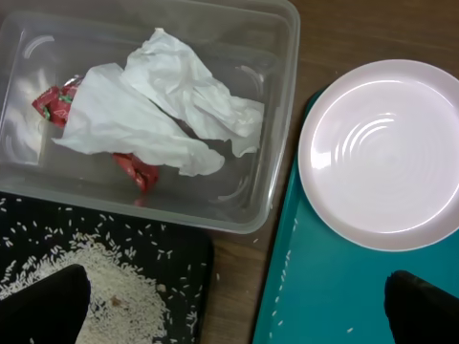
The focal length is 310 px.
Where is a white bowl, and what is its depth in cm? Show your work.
Position in the image: (396, 154)
Edges: (396, 60), (396, 250)
Apparent span = 250 - 60 = 190 px
True span ~ 18.9 cm
Distance from the camera = focal length * true span / apparent span = 310 * 18.9 / 190 = 30.8 cm
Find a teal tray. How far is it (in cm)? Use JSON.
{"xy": [326, 304], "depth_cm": 32.1}
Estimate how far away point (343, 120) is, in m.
0.321
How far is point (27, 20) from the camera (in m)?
0.344
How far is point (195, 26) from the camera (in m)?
0.306
